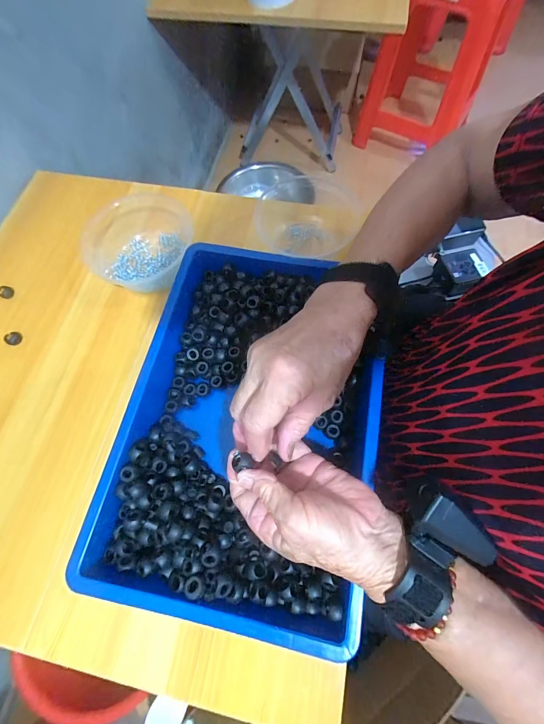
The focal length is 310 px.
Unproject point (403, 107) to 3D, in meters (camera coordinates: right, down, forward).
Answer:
(0.554, -1.074, 1.256)

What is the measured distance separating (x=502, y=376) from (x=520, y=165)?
0.160 metres

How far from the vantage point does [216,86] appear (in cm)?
113.6

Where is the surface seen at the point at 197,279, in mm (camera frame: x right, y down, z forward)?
(-92, -103, 381)

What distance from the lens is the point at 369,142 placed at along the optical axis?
1.243m

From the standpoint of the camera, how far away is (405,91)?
1205mm

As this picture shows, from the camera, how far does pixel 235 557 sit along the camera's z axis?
280 millimetres

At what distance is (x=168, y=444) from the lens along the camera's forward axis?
32.5 centimetres

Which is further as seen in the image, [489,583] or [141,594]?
[141,594]

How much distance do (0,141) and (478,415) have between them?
2.479 feet

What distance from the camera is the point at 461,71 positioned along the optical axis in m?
0.943

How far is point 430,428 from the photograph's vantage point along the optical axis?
296 millimetres

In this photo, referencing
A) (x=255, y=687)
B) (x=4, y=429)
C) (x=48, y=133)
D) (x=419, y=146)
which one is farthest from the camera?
(x=419, y=146)

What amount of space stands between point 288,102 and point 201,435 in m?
1.427

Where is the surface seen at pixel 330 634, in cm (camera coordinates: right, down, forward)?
(4.7, 21.4, 24.2)

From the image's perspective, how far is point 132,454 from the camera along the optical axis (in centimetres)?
30.2

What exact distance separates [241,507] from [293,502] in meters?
0.062

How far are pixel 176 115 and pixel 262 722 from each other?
1.290 metres

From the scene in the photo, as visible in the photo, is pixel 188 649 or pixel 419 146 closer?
pixel 188 649

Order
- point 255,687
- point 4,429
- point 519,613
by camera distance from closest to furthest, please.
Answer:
point 519,613
point 255,687
point 4,429

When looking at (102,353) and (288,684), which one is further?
(102,353)

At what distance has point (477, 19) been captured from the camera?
816mm

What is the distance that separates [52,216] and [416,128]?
1274 millimetres
